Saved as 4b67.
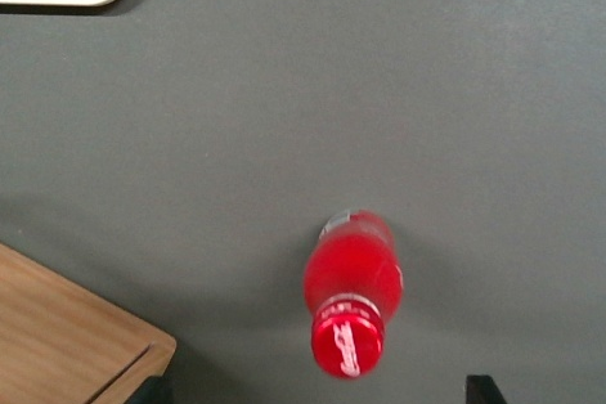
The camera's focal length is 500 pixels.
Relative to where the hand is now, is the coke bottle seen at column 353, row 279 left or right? Right
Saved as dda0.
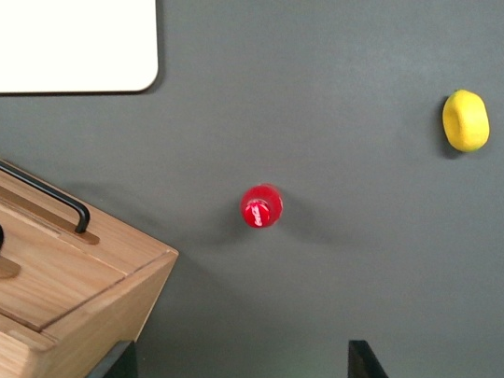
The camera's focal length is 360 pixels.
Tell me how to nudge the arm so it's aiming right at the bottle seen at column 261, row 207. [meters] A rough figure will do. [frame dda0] 0.01 metres right; 0.04 metres up
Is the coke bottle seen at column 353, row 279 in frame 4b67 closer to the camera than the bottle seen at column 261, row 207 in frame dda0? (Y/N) Y
